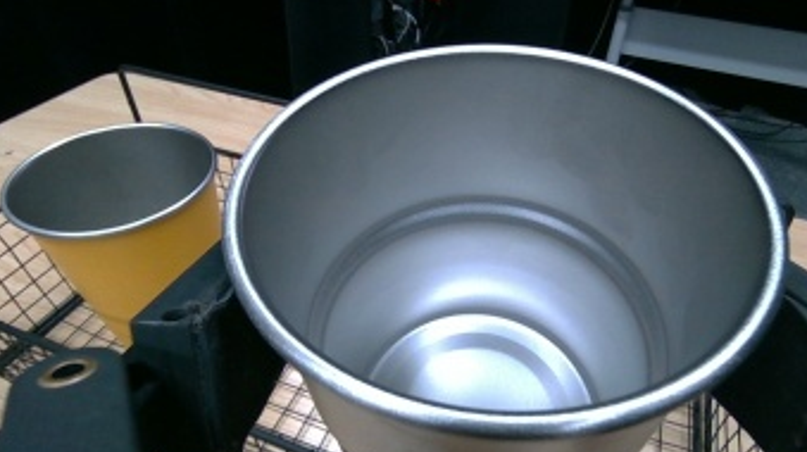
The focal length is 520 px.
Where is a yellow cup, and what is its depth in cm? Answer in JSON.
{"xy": [110, 196], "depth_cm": 26.6}
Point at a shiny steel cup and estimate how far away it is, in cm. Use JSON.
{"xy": [474, 298], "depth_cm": 12.1}
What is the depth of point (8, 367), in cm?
28.1
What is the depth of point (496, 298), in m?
0.121
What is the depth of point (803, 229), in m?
0.386
